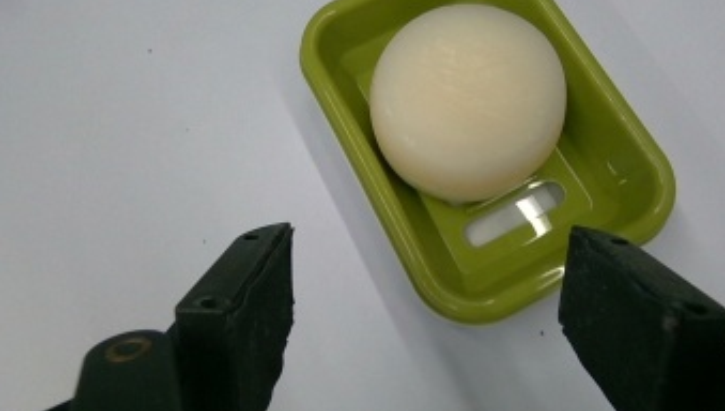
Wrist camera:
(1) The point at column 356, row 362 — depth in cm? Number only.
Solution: 17.4
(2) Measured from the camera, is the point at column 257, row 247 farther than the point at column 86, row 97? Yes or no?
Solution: No
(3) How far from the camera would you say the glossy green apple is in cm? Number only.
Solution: Can't see any glossy green apple
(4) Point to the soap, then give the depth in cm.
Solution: column 465, row 103, 14.7cm
